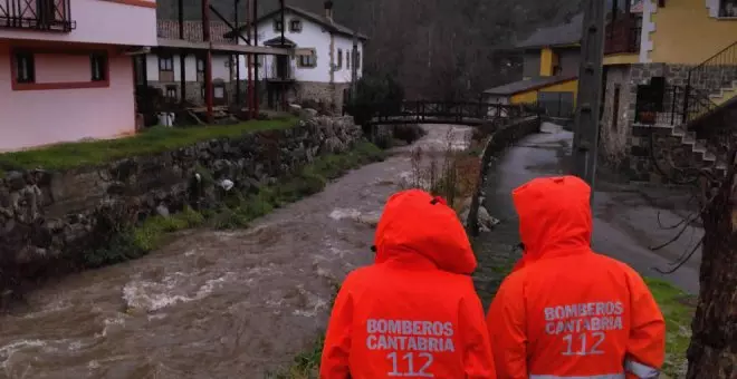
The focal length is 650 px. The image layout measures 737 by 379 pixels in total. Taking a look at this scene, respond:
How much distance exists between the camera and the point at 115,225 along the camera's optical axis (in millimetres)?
14508

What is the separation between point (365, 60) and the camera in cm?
5872

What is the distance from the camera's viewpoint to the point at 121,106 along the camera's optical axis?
18281 mm

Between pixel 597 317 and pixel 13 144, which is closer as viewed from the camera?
pixel 597 317

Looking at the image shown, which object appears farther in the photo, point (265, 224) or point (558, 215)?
point (265, 224)

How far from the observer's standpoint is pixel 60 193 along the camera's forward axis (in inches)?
522

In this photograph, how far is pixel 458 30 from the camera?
2441 inches

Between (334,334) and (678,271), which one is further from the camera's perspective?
(678,271)

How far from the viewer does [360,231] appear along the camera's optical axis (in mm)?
16750

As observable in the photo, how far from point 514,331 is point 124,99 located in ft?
57.5

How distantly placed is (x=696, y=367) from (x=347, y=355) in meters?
1.63

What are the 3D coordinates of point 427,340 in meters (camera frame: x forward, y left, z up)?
(2.91, -0.26, -0.67)

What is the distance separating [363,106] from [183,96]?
14671 mm

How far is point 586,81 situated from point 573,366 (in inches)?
120

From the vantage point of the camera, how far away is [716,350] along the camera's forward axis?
9.57 feet

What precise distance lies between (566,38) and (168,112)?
3368 centimetres

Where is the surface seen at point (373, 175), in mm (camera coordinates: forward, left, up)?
(26359, -203, 563)

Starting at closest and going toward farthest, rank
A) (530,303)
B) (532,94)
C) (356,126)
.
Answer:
(530,303)
(356,126)
(532,94)

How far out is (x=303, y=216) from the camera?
18.6 m

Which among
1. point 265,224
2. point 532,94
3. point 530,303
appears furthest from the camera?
point 532,94

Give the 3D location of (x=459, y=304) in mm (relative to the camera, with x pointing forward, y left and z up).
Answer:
(2887, -402, -510)

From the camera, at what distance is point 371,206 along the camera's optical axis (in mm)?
19859

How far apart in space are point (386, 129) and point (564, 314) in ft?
120
